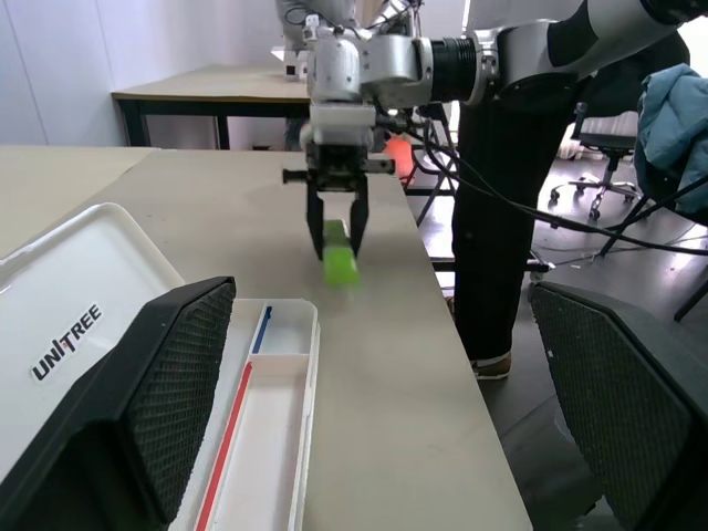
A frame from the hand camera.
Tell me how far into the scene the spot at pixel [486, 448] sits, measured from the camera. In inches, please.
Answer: 8.6 inches
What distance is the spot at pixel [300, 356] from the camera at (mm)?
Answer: 256 millimeters
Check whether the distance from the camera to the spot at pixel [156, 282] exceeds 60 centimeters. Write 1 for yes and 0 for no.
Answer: 0
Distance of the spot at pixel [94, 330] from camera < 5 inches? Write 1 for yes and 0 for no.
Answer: 0
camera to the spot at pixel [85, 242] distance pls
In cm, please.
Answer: 22.7 centimeters
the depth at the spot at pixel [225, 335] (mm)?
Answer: 99 millimeters
